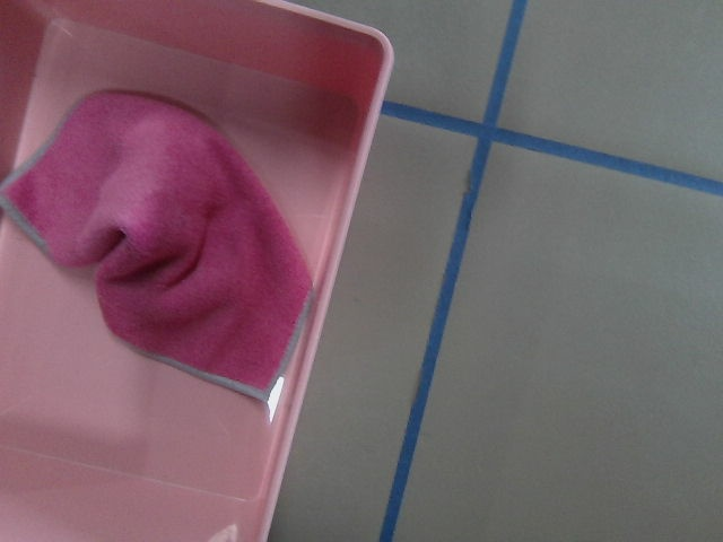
Measured from the camera, the point at x=620, y=289 is 390 mm away.
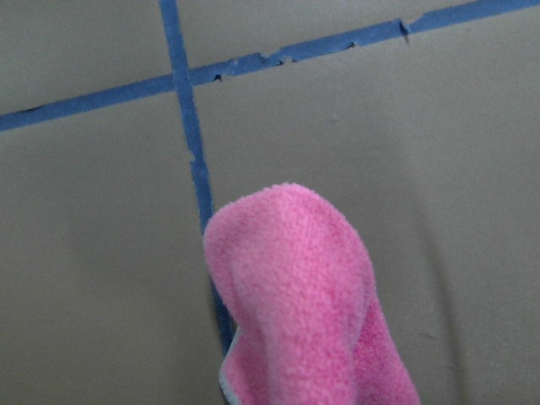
Measured from the camera, the point at x=390, y=345 is 169 mm away.
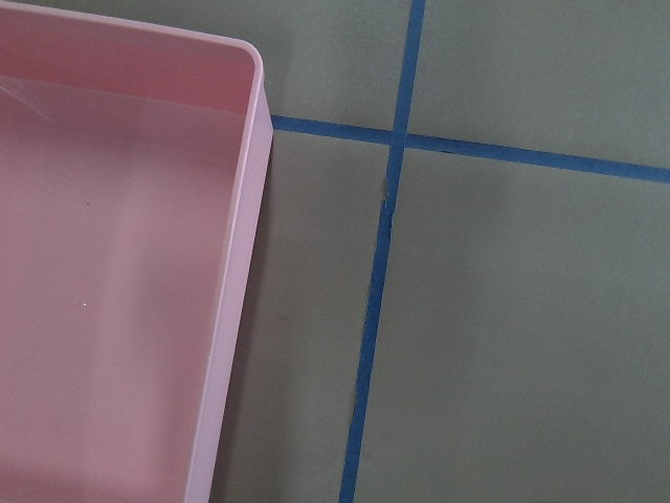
Measured from the camera, the point at x=466, y=58 is 351 mm away.
